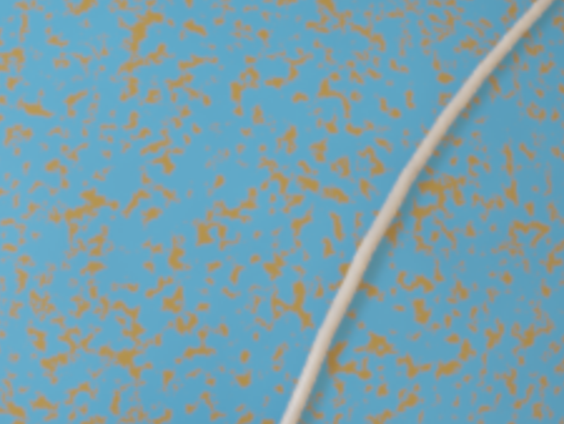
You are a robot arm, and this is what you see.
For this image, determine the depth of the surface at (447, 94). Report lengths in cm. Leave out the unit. 15.8
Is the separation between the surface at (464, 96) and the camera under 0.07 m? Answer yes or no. no
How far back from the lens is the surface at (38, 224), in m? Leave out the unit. 0.134
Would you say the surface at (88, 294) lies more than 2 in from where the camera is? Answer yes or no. yes
